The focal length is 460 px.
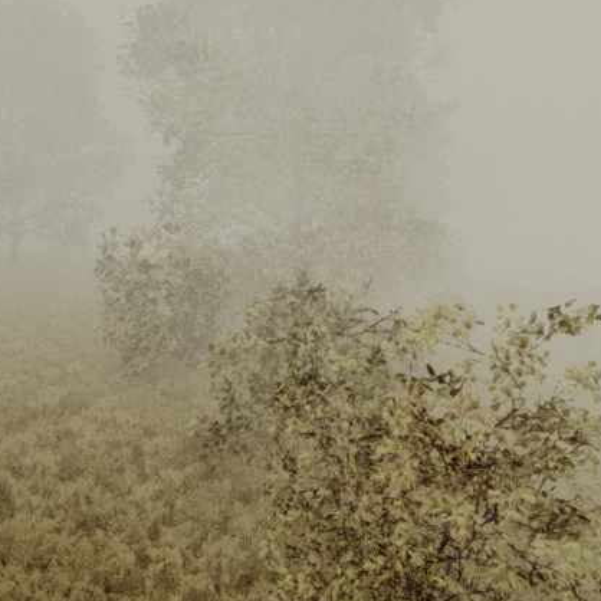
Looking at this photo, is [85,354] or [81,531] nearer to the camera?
[81,531]

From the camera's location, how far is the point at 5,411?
30.6 ft

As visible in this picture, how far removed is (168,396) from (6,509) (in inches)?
208

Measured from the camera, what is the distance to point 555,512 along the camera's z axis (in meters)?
3.47

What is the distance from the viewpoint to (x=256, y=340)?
321 inches

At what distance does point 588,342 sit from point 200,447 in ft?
66.4

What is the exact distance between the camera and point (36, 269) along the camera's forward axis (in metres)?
25.4

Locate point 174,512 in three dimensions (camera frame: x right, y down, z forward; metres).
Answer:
(-1.98, 3.33, 6.89)

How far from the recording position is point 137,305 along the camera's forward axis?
37.5 ft

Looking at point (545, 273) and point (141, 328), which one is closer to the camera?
point (141, 328)

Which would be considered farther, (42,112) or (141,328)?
(42,112)

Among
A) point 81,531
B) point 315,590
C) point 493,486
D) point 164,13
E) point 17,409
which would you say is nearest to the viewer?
point 493,486

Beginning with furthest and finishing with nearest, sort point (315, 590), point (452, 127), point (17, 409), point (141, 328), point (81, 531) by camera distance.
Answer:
point (452, 127), point (141, 328), point (17, 409), point (81, 531), point (315, 590)

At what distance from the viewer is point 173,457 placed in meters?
8.12

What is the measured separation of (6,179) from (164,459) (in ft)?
68.2

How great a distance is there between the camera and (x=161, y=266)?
11.5 m

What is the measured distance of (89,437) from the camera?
8.01 m

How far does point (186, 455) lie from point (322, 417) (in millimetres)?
4740

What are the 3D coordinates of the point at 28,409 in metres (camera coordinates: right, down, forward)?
(-5.90, 2.36, 9.21)

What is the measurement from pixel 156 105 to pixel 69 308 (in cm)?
793

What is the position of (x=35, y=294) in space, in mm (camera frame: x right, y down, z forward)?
(-11627, -262, 18833)

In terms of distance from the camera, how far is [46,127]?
2313cm
